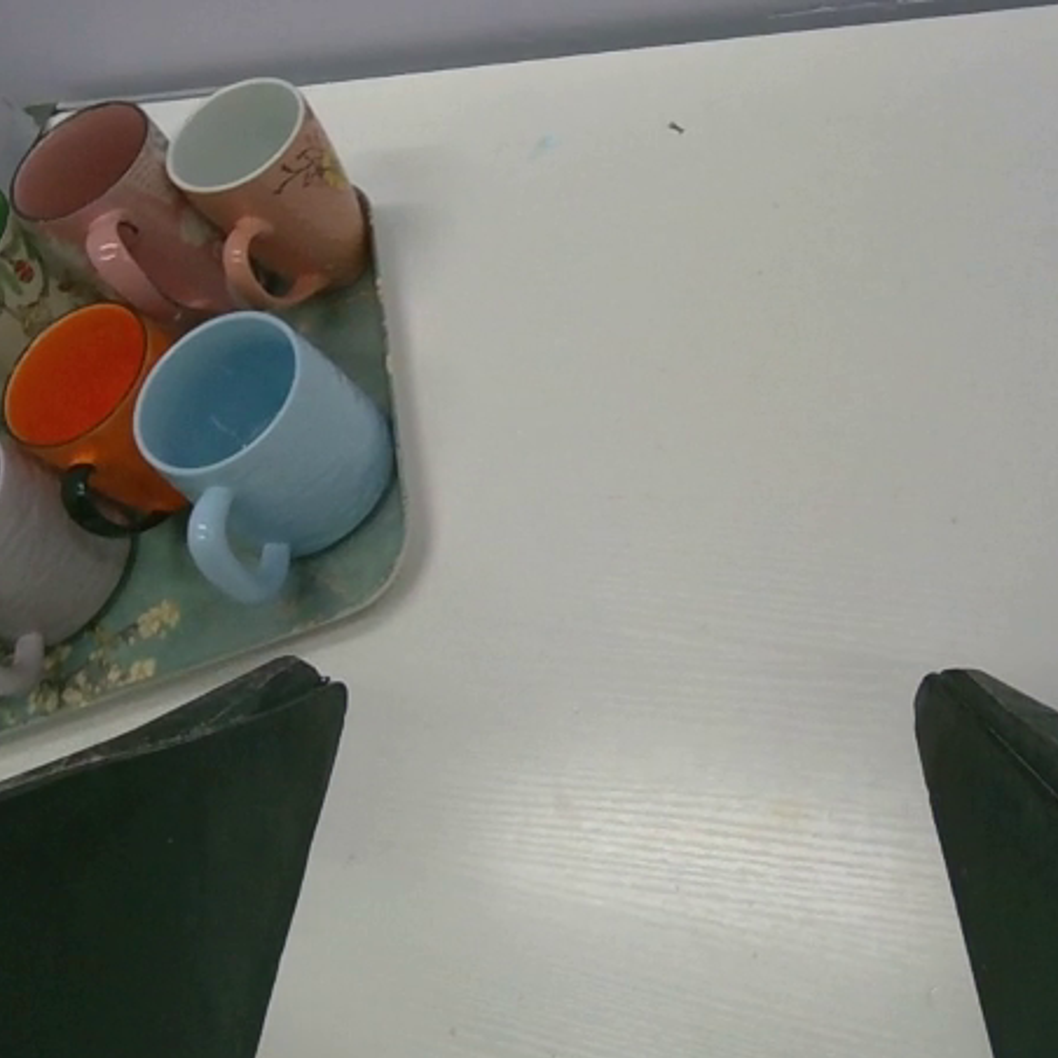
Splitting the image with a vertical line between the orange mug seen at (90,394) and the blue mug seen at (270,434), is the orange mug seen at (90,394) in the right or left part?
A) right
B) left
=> B
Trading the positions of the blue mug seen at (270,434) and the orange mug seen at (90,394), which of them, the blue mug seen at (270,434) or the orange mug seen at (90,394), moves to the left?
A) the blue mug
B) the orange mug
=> A
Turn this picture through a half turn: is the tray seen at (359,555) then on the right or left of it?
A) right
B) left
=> A
